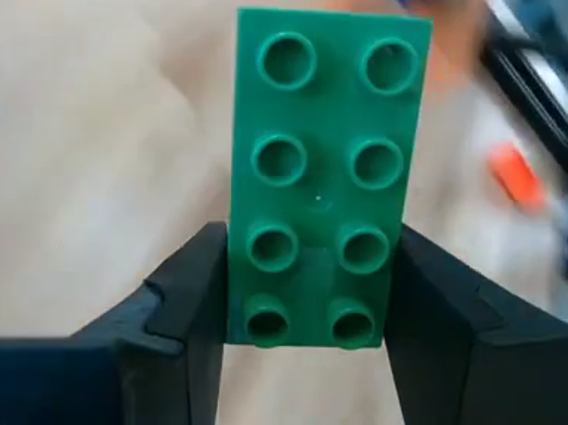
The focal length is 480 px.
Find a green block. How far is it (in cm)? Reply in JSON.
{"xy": [330, 66], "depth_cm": 7.5}
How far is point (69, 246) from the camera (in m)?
0.246
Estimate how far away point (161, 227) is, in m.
0.279
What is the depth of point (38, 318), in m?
0.228
